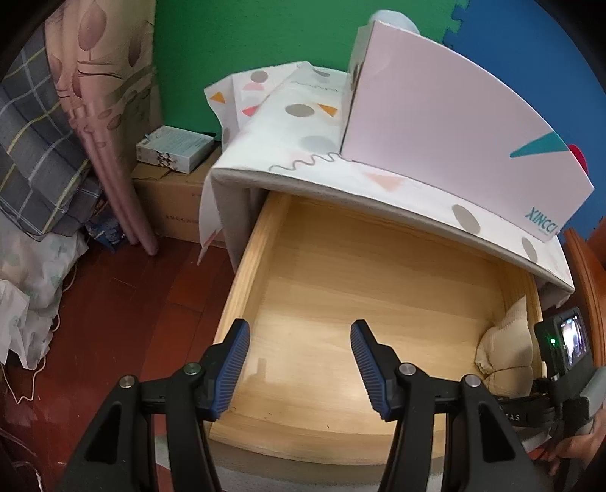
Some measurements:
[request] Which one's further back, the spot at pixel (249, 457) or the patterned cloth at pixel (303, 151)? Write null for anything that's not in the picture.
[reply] The patterned cloth at pixel (303, 151).
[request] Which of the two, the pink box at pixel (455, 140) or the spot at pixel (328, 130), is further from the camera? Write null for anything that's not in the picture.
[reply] The spot at pixel (328, 130).
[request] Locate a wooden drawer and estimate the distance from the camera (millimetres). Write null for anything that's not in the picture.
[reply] (242, 273), 181 mm
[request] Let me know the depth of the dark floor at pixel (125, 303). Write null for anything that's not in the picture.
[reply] 506 mm.
